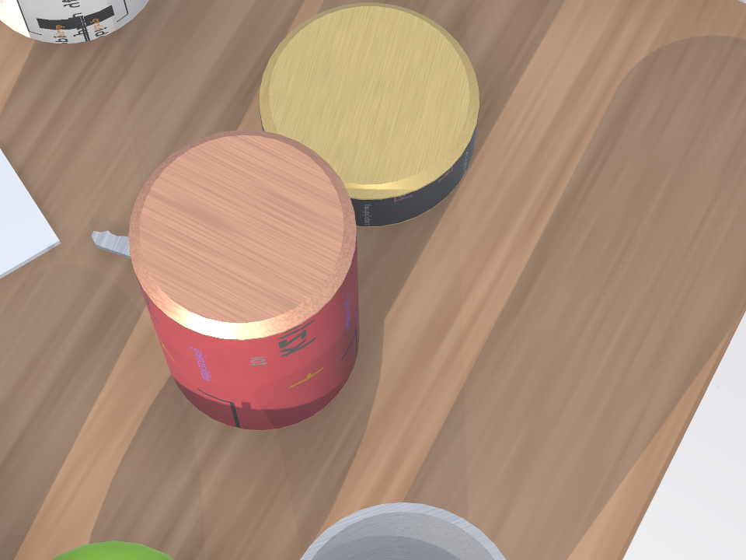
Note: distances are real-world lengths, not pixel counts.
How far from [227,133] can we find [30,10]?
149 millimetres

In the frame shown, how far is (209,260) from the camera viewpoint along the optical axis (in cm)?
53.5

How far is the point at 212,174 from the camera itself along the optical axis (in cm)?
54.6

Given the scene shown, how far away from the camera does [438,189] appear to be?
25.37 inches

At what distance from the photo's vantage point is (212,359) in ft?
1.814

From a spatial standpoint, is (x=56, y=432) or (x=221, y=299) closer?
(x=221, y=299)

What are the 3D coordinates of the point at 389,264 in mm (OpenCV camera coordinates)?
(7, -6, 654)

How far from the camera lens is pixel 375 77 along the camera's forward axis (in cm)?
64.4

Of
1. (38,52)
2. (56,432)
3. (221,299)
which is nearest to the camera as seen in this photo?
(221,299)

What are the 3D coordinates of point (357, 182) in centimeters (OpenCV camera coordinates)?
(-0.6, -3.7, 62.8)

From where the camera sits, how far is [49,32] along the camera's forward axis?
2.214 feet

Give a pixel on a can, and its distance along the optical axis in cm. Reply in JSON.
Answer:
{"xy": [250, 276], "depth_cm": 53.3}

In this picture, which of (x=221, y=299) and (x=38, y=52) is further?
(x=38, y=52)

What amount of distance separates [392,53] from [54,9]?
0.442 ft

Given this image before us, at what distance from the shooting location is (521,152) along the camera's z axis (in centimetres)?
67.1

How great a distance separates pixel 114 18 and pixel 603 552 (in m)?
0.286

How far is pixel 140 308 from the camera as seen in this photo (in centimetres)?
64.7

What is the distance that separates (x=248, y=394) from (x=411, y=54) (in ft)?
0.506
